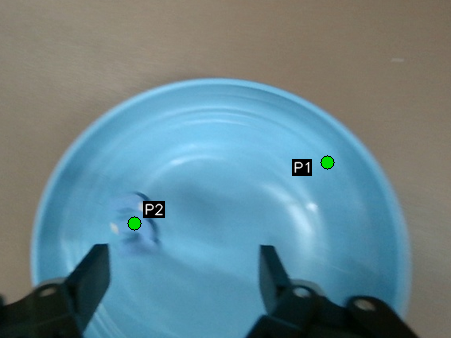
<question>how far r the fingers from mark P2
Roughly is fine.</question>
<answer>Estimated at 0.04 m.</answer>
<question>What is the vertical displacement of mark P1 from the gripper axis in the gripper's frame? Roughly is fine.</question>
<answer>0.05 m up in the tool frame.</answer>
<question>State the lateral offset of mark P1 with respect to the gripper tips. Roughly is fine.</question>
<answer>Best guess: 0.08 m right.</answer>
